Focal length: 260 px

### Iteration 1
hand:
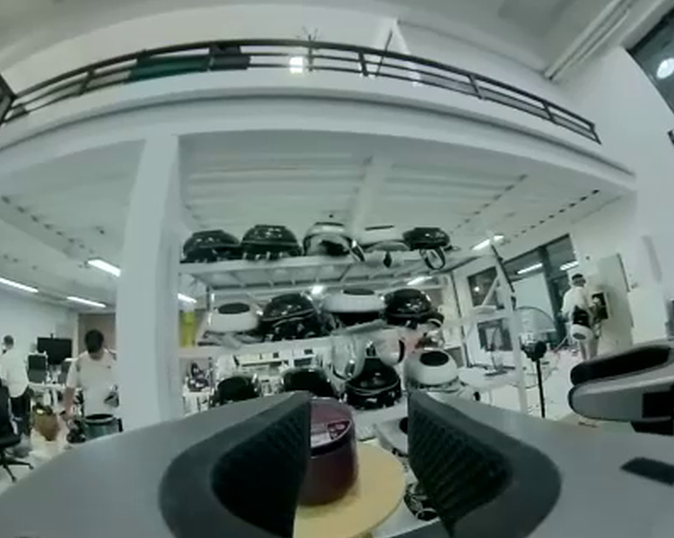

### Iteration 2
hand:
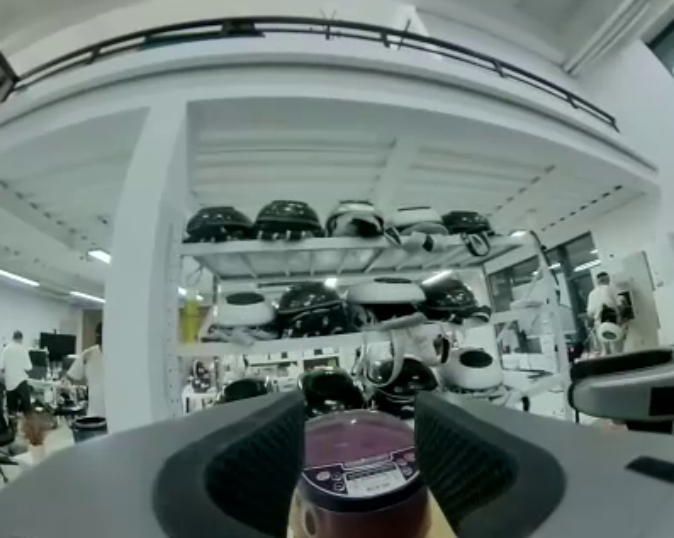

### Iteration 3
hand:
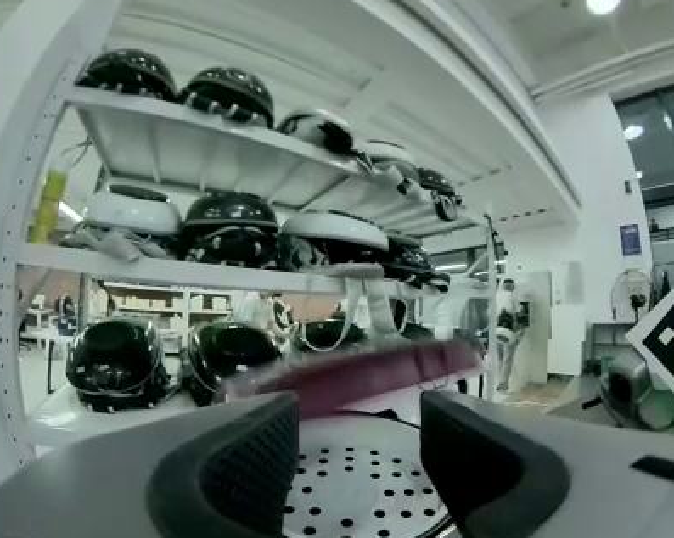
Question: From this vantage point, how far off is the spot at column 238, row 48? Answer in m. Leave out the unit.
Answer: 1.30

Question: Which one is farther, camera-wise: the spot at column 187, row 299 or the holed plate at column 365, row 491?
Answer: spot at column 187, row 299

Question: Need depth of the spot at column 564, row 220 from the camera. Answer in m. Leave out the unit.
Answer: 3.08

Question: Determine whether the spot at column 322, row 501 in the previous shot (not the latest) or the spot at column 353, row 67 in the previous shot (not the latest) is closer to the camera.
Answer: spot at column 322, row 501 in the previous shot (not the latest)

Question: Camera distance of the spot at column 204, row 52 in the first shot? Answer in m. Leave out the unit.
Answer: 1.78

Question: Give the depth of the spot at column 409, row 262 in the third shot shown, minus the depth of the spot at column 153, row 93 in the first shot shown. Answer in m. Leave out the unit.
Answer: -0.26

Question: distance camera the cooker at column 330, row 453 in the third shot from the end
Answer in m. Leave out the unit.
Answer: 0.52

